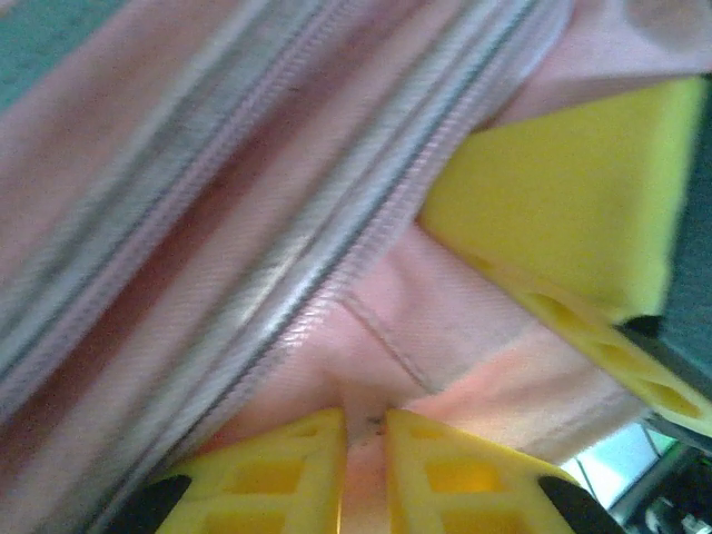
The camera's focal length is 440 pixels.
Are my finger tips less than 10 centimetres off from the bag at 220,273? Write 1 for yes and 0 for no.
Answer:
1
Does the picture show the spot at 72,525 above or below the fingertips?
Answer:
below
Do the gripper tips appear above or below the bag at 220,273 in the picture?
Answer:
below
